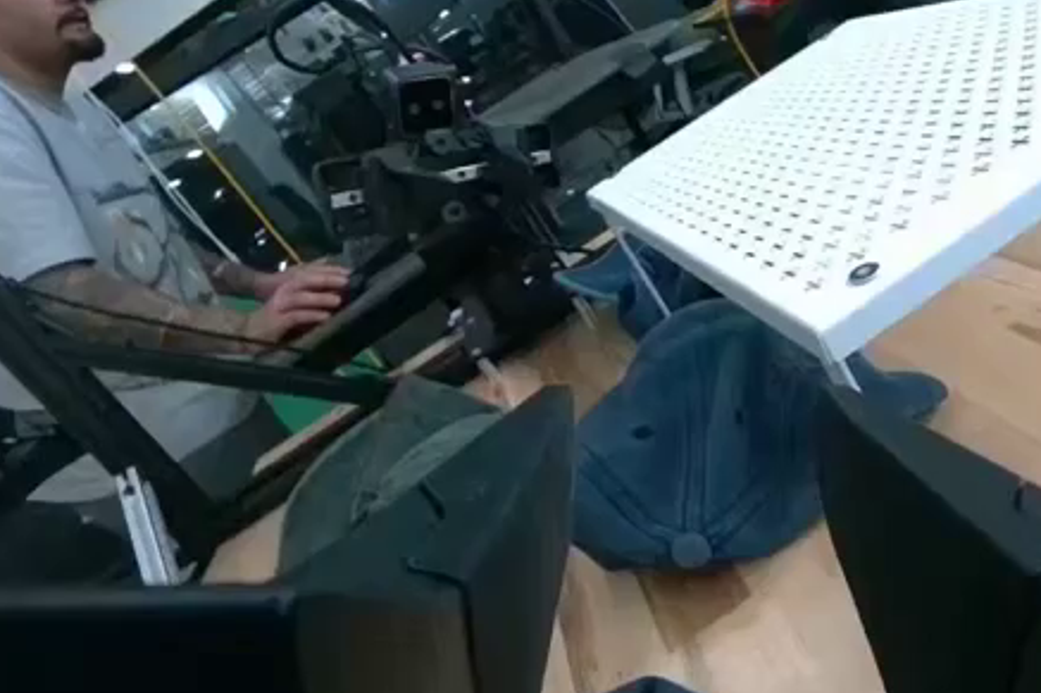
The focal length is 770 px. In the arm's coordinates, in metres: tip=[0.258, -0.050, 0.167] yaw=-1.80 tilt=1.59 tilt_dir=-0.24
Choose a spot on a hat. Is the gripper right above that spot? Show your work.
Hat: at (694, 439)
Going straight down, the gripper lands: below the image
Offset right in the image: about -0.057 m
Offset up in the image: about 0.231 m
Image right, in the arm's axes = (cos(yaw), sin(yaw)) = (cos(-1.80), sin(-1.80)) = (-0.227, -0.974)
Image up, in the arm's axes = (-sin(yaw), cos(yaw)) = (0.974, -0.227)
Move = offset right * image right + offset up * image up = -0.057 * (-0.227, -0.974) + 0.231 * (0.974, -0.227) = (0.238, 0.003) m
Goal = tip + move = (0.258, -0.050) + (0.238, 0.003) = (0.496, -0.047) m
Length of the move = sqrt(0.238^2 + 0.003^2) = 0.238 m
Lined up (within 0.02 m)? 0.238 >= 0.02, so no
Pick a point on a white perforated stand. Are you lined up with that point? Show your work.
White perforated stand: at (889, 158)
Going straight down, the gripper lands: below the image
Offset right in the image: about 0.073 m
Offset up in the image: about 0.184 m
Image right, in the arm's axes = (cos(yaw), sin(yaw)) = (cos(-1.80), sin(-1.80)) = (-0.227, -0.974)
Image up, in the arm's axes = (-sin(yaw), cos(yaw)) = (0.974, -0.227)
Move = offset right * image right + offset up * image up = 0.073 * (-0.227, -0.974) + 0.184 * (0.974, -0.227) = (0.163, -0.113) m
Goal = tip + move = (0.258, -0.050) + (0.163, -0.113) = (0.421, -0.163) m
Length of the move = sqrt(0.163^2 + (-0.113)^2) = 0.198 m
Lined up (within 0.02 m)? 0.198 >= 0.02, so no
